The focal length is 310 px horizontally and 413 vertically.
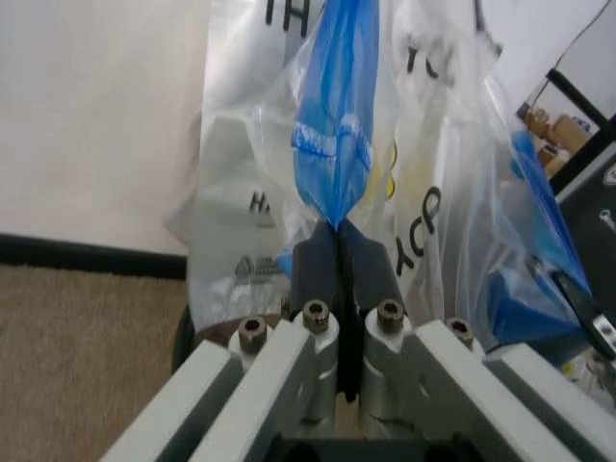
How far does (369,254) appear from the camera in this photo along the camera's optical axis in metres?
0.114

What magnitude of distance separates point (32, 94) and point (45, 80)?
0.073ft

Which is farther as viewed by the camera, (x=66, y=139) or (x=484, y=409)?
(x=66, y=139)

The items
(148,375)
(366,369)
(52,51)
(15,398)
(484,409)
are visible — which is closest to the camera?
(484,409)

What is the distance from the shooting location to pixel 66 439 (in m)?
0.426

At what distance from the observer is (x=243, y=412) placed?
0.201ft

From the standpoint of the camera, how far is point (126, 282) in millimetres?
568

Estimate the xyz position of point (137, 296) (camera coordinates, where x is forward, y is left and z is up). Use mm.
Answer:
(565, 306, -87)

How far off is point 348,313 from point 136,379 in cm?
52.2

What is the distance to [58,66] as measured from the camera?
355 millimetres

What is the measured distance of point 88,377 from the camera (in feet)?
1.547

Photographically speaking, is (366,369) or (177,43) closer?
(366,369)

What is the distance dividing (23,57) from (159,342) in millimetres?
360

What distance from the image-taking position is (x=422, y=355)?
7.3 cm

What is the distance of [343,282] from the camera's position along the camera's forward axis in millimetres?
108

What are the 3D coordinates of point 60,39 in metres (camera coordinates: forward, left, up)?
(0.341, 0.270, 0.159)

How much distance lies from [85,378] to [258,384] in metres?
0.535

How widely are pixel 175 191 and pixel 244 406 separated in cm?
48.4

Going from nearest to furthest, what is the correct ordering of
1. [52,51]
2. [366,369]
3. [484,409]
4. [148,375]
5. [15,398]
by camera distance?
[484,409] < [366,369] < [52,51] < [15,398] < [148,375]

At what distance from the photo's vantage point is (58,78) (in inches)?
14.26

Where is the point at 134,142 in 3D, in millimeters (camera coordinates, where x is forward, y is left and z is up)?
(434, 239, 94)

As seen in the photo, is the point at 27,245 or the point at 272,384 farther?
the point at 27,245

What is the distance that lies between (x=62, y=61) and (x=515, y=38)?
2.189 feet
